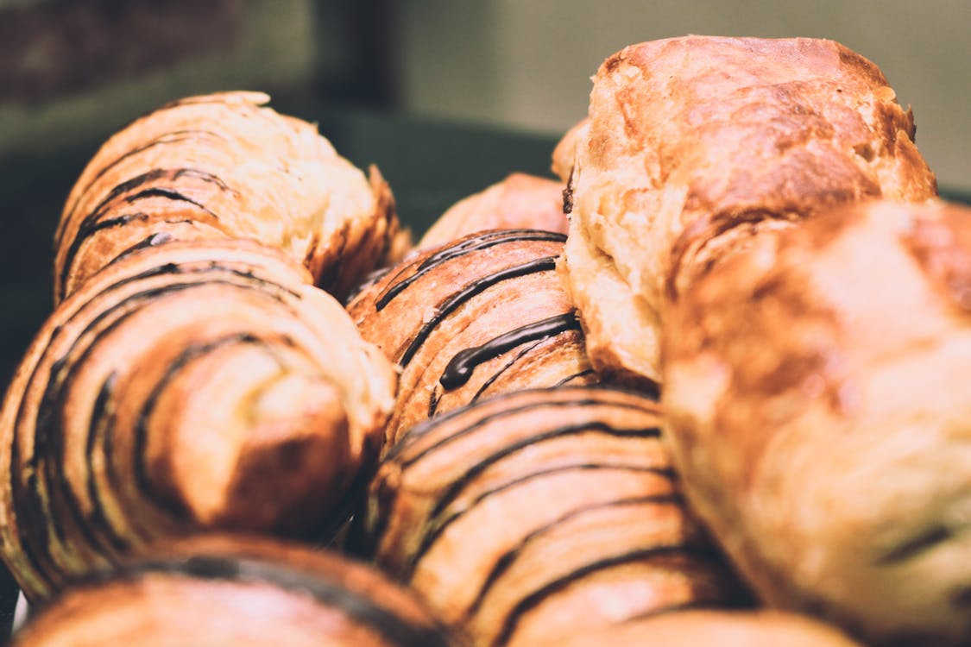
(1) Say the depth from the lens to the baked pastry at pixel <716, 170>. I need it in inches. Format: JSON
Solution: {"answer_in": 11.2}
